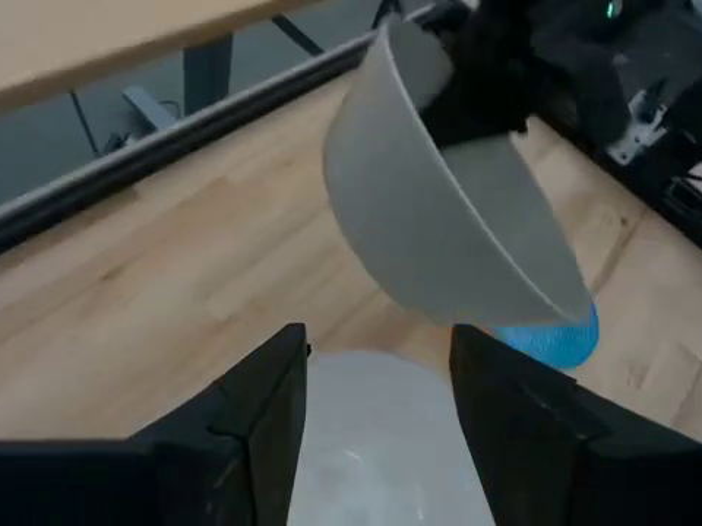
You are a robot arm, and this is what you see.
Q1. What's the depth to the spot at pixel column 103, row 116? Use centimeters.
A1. About 133cm.

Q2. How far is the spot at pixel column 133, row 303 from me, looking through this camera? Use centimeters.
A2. Estimated at 38cm.

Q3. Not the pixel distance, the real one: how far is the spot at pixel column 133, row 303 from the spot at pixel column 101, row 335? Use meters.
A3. ~0.03m

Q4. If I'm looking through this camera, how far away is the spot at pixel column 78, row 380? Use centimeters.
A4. 34cm from the camera.

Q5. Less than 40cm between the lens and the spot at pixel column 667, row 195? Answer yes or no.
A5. no

